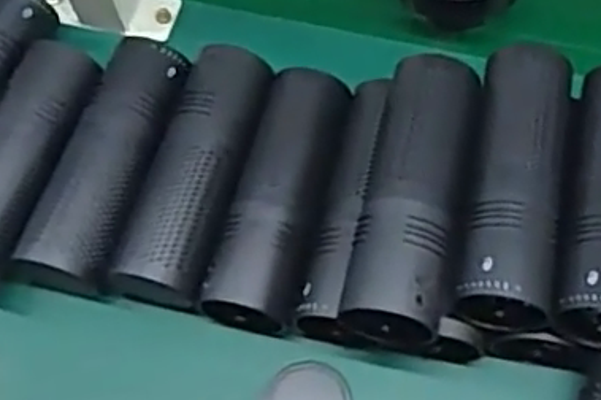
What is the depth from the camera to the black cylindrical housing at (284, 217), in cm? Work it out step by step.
Edges: (323, 72), (238, 327)
Actual size parallel to the image plane ≈ 16.7 cm
Size in the image = √((323 - 238)² + (327 - 72)²) = 269 px
Focal length ≈ 880 px
Depth = focal length × actual size / size in the image = 880 × 16.7 / 269 = 54.6 cm
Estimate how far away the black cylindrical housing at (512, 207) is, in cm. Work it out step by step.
Edges: (534, 45), (499, 331)
Actual size parallel to the image plane ≈ 16.7 cm
Size in the image = √((534 - 499)² + (331 - 45)²) = 288 px
Depth = focal length × actual size / size in the image = 880 × 16.7 / 288 = 51.0 cm
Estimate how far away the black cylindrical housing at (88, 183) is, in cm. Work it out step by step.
Edges: (147, 40), (53, 289)
Actual size parallel to the image plane ≈ 17.2 cm
Size in the image = √((147 - 53)² + (289 - 40)²) = 266 px
Depth = focal length × actual size / size in the image = 880 × 17.2 / 266 = 56.9 cm
